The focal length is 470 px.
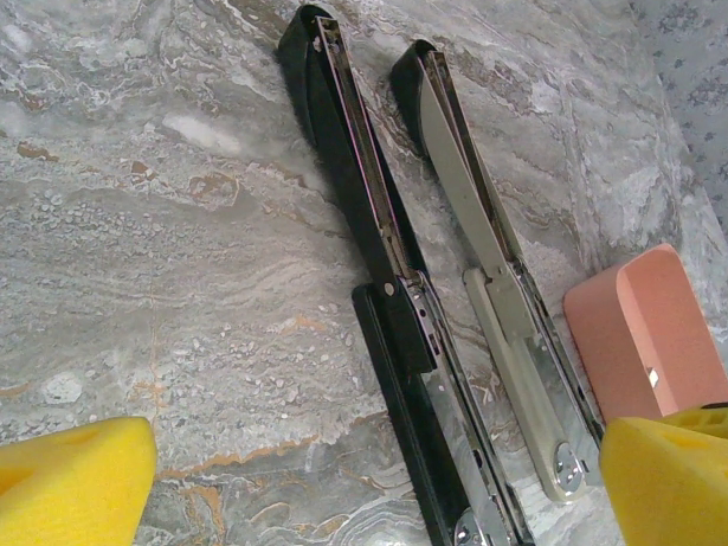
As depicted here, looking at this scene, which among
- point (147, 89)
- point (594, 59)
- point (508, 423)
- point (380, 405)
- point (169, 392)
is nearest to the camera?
point (169, 392)

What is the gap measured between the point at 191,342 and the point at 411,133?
179mm

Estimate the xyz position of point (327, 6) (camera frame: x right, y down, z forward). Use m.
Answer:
(-0.022, -0.157, 0.270)

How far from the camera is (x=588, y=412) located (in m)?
0.267

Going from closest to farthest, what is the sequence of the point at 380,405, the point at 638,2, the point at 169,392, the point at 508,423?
1. the point at 169,392
2. the point at 380,405
3. the point at 508,423
4. the point at 638,2

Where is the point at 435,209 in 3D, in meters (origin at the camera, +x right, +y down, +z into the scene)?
(0.043, -0.039, 0.281)

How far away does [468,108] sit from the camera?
12.99 inches

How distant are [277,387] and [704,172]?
0.749 meters

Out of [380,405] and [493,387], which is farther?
[493,387]

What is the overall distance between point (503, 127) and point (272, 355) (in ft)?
0.848

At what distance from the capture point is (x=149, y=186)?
0.603ft

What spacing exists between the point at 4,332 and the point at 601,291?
328mm

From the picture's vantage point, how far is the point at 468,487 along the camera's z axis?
0.212m

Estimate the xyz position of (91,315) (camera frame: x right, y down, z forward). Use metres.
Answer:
(-0.094, 0.015, 0.161)

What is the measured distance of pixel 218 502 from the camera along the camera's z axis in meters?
0.169

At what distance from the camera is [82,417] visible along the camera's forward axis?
0.499 ft

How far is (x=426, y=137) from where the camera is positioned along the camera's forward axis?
0.894 feet

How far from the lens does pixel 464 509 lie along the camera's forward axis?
8.70 inches

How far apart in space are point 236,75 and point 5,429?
169 mm

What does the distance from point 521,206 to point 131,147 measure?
25.8 cm

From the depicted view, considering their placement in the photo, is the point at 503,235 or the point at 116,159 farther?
the point at 503,235

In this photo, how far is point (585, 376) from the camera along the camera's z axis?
332 mm

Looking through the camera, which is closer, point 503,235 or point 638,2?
point 503,235
